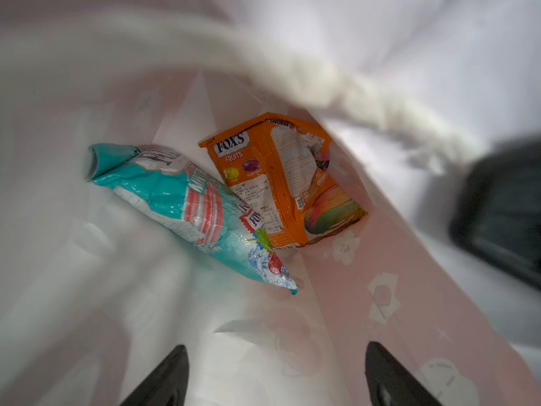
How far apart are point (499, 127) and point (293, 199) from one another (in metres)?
0.17

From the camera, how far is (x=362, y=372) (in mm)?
189

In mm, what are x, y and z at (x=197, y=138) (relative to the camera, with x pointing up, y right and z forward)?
(49, -61, 198)

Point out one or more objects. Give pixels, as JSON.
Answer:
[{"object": "paper bag", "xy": [48, 281]}]

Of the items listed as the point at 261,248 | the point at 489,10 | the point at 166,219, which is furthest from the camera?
the point at 261,248

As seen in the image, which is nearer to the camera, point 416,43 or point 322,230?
point 416,43

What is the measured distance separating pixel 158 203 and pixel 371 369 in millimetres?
159

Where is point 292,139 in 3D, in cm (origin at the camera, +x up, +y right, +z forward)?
(4.8, 1.8, 19.3)

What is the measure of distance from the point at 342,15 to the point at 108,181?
17.0 cm

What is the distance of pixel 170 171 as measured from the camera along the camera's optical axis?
0.576 ft

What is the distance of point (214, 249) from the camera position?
0.19 meters

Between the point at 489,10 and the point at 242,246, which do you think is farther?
the point at 242,246

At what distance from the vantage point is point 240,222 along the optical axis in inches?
7.57

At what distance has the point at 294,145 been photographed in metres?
0.20

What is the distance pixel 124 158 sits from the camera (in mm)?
166

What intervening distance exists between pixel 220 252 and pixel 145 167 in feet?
0.27

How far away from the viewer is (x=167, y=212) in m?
0.17

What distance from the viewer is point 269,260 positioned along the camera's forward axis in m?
0.20
